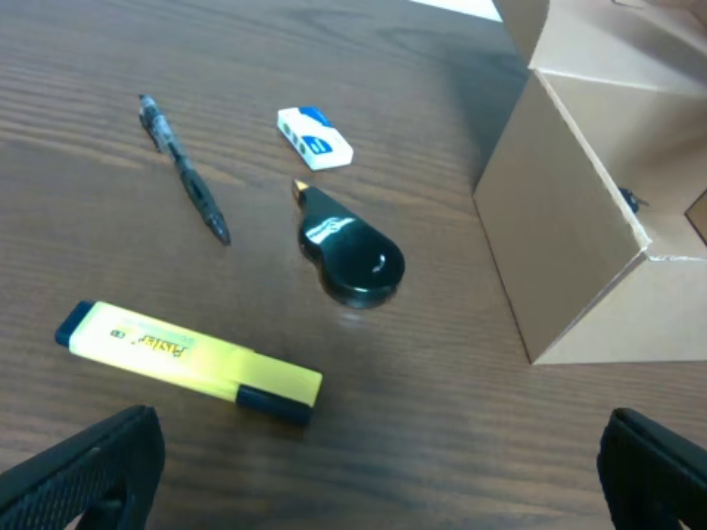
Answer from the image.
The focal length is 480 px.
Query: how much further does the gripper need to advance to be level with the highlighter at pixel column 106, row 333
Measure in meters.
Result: Roughly 0.10 metres ahead of the tips.
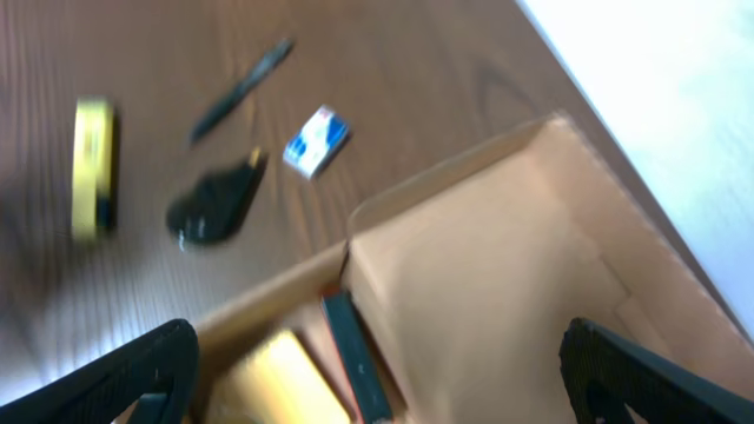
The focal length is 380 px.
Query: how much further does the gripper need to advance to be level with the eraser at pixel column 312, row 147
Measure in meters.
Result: Roughly 0.24 metres ahead of the tips.
